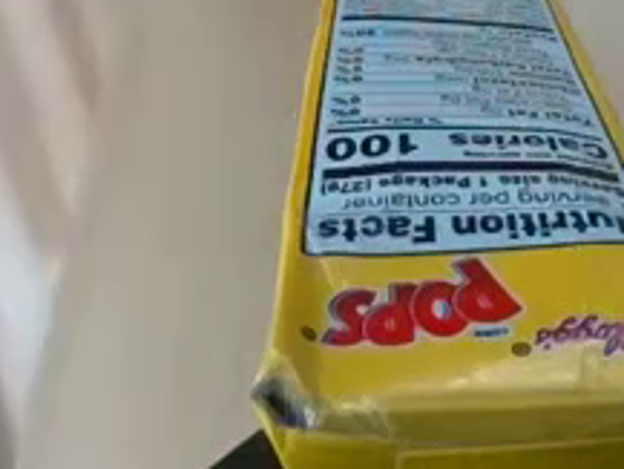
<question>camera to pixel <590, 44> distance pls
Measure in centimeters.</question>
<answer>24.6 centimeters</answer>
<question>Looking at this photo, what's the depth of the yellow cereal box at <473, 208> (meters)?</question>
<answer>0.090 meters</answer>
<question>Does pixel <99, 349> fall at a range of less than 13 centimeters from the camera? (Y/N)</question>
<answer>N</answer>
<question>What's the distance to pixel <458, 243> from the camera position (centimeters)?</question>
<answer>8.5 centimeters</answer>
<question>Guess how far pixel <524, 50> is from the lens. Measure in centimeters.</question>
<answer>12.2 centimeters</answer>
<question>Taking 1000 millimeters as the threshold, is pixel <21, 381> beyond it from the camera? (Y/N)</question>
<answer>N</answer>
